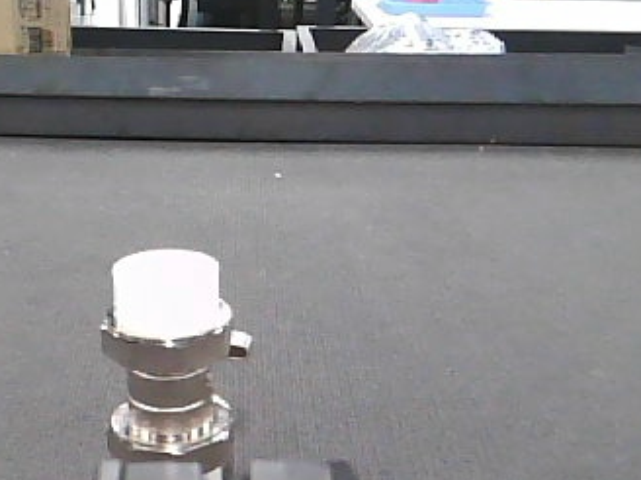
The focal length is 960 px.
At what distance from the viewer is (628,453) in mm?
439

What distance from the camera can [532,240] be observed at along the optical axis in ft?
2.300

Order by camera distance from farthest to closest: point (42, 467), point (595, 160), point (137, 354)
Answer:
point (595, 160)
point (42, 467)
point (137, 354)

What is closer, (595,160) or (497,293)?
(497,293)

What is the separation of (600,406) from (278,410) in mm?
154

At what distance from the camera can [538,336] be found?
0.551 metres

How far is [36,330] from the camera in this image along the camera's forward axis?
0.526 metres

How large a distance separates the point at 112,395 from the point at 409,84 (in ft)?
1.800

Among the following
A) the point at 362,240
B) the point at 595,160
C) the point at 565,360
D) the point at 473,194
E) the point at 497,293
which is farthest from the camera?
the point at 595,160

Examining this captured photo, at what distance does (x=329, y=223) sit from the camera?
0.722m

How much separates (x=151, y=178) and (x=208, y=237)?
0.495ft

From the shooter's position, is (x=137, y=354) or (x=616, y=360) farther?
(x=616, y=360)

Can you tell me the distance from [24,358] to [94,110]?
18.65 inches

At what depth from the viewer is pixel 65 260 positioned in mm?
630

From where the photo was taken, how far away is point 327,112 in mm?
939

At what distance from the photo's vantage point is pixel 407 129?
3.114ft

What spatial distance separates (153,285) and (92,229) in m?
0.356

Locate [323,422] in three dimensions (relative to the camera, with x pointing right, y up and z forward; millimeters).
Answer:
(1, -85, 449)

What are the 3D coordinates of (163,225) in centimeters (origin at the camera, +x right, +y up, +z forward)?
(-11.6, 1.1, 70.5)

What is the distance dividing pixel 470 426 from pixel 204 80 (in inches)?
21.62

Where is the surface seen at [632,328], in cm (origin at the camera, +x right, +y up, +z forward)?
(17.4, -5.1, 56.7)

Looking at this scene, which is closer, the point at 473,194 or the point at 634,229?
the point at 634,229

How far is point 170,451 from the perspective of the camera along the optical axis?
0.351 meters
